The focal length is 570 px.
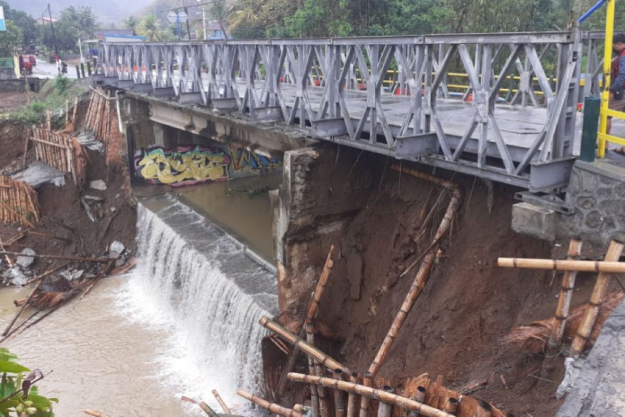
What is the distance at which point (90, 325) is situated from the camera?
16.8m

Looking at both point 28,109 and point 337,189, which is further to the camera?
point 28,109

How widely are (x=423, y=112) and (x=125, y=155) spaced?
55.0 feet

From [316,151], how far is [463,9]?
68.2 feet

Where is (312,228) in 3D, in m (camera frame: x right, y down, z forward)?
(-0.01, 0.41, 11.81)

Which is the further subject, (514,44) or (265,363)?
(265,363)

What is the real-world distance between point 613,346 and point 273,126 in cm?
847

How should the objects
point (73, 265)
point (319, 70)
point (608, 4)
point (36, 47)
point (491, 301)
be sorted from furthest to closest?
1. point (36, 47)
2. point (319, 70)
3. point (73, 265)
4. point (491, 301)
5. point (608, 4)

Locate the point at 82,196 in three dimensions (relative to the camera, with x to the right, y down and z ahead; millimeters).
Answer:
(-9225, -470, 22734)

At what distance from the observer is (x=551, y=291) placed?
24.6 ft

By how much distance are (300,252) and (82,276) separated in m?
11.2

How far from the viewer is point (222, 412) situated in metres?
12.4

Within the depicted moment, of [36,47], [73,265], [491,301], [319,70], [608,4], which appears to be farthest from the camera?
[36,47]

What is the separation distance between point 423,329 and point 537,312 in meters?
2.16

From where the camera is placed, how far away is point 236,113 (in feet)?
44.9

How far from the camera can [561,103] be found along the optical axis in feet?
22.1

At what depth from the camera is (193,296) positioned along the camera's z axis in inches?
636

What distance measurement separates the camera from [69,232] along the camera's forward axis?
71.6 feet

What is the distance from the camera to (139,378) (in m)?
14.2

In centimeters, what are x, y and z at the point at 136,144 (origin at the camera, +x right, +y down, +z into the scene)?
(-686, -248, 2206)

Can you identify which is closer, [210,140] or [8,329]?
[8,329]

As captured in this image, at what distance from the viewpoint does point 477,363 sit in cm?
767

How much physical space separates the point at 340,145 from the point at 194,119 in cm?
755
